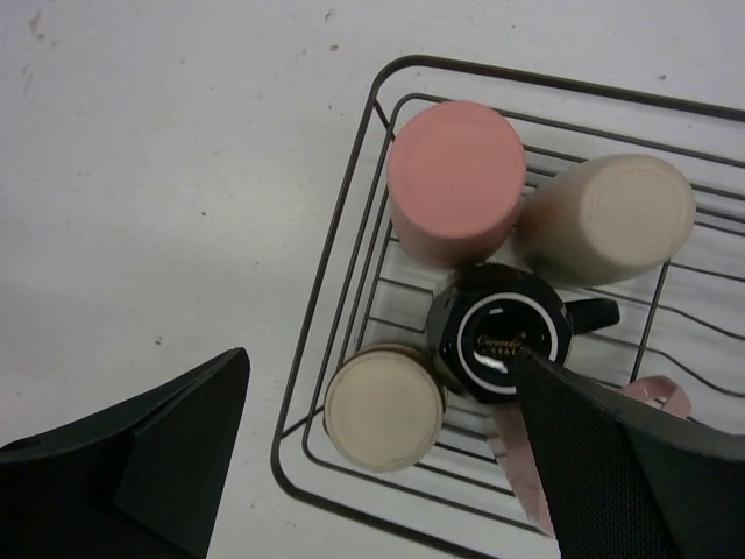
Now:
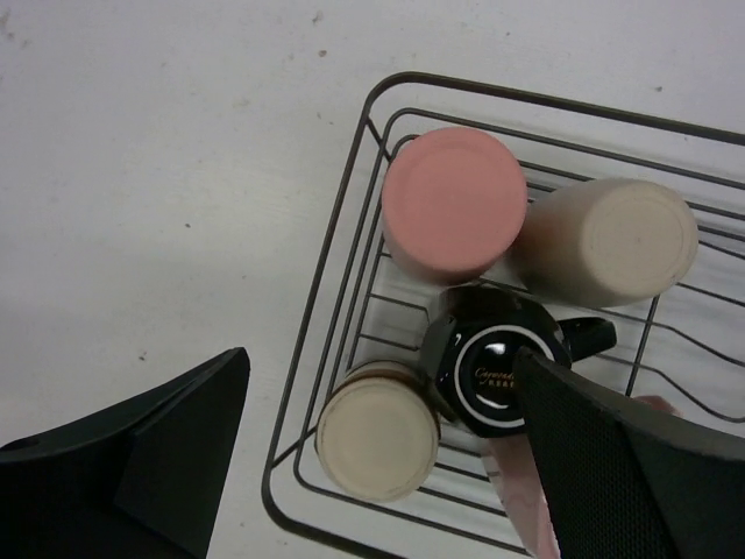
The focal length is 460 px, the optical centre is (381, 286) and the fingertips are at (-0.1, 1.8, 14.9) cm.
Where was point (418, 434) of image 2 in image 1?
[423, 404]
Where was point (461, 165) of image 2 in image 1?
[462, 135]
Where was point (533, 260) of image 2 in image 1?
[536, 239]
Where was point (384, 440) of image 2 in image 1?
[390, 409]
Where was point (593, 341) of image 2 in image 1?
[596, 317]
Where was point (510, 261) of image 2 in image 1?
[515, 245]
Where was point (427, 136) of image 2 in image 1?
[431, 110]
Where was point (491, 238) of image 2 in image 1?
[492, 207]
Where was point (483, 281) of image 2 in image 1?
[489, 263]
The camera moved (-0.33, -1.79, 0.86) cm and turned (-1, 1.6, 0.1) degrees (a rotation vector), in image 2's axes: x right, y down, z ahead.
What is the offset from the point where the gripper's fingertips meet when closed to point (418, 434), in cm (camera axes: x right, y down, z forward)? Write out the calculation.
Same point in image 1: (423, 404)
Lens distortion: small
With the camera's turn undone = (423, 404) rotated by (1, -1.6, -0.1) degrees = (410, 395)
Parallax in y = 395 − 434 = -39 px
Pixels from centre = 395 − 286 = 109 px
Depth = (focal length × move down − pixels from centre × move ahead) / parallax = (460 × (-1.79) − 109 × 0.86) / (-39) = (-823.4 − 93.74) / (-39) = -917.14 / (-39) = 23.5 cm
Right of the camera = (x − centre x) × depth / focal length = (418 − 381) × 23.5 / 460 = 1.9 cm
Down from the camera = (y − centre y) × depth / focal length = (434 − 286) × 23.5 / 460 = 7.6 cm
From the fingertips = (right, down, depth) − fingertips = (1.9, 7.6, 23.5) − (-0.1, 1.8, 14.9) = (2.0, 5.8, 8.6) cm
Between the fingers? no
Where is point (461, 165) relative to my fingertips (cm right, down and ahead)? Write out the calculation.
Same point in image 1: (462, 135)
Lens distortion: small
With the camera's turn undone = (462, 135) rotated by (1, -1.6, -0.1) degrees = (449, 127)
Parallax in y = 127 − 165 = -38 px
Pixels from centre = 127 − 286 = -159 px
Depth = (focal length × move down − pixels from centre × move ahead) / parallax = (460 × (-1.79) − (-159) × 0.86) / (-38) = (-823.4 − (-136.74)) / (-38) = -686.66 / (-38) = 18.1 cm
Right of the camera = (x − centre x) × depth / focal length = (461 − 381) × 18.1 / 460 = 3.1 cm
Down from the camera = (y − centre y) × depth / focal length = (165 − 286) × 18.1 / 460 = -4.8 cm
From the fingertips = (right, down, depth) − fingertips = (3.1, -4.8, 18.1) − (-0.1, 1.8, 14.9) = (3.2, -6.6, 3.2) cm
Between the fingers? no
